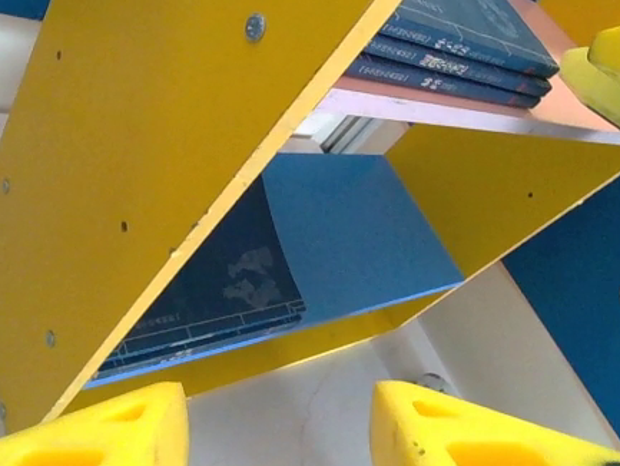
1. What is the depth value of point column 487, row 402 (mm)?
It's about 859 mm away.
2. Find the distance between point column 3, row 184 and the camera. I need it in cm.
Approximately 41.0 cm.
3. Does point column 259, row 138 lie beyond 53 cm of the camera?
No.
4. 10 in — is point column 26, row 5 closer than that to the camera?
No.
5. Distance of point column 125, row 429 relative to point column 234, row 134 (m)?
Close to 0.161 m.
